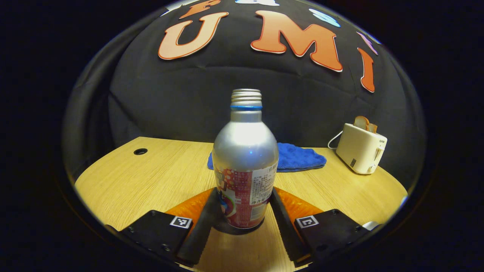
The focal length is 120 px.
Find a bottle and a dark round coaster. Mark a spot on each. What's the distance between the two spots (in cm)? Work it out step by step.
Bottle: at (244, 152), depth ~ 9.1 cm
Dark round coaster: at (225, 229), depth ~ 13.1 cm
Gap in the image plane ~ 14.4 cm
Depth gap = 13.1 - 9.1 = 4.0 cm
Distance = sqrt(gap in the image plane**2 + depth gap**2) = sqrt(14.4**2 + 4.0**2) = 14.9 cm
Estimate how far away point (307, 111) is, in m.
0.411
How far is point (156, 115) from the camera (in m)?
0.422
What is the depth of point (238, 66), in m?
0.339
